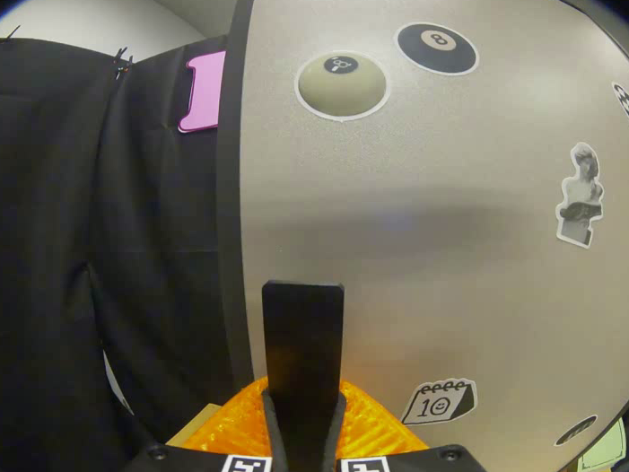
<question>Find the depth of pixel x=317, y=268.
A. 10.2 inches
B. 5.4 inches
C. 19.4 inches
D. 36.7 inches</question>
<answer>B. 5.4 inches</answer>
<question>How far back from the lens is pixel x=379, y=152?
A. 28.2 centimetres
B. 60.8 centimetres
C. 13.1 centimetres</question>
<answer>C. 13.1 centimetres</answer>
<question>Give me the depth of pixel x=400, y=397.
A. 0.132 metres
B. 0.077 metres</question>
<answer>A. 0.132 metres</answer>
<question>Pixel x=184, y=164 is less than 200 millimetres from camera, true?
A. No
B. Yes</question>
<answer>A. No</answer>
